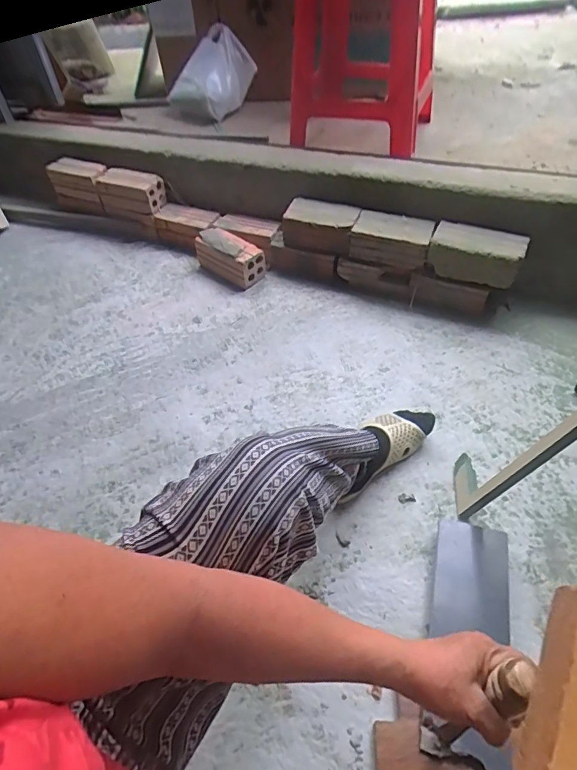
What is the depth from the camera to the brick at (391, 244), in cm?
104.7
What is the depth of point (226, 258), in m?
1.112
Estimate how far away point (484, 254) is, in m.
0.943
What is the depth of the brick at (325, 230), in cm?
108.2
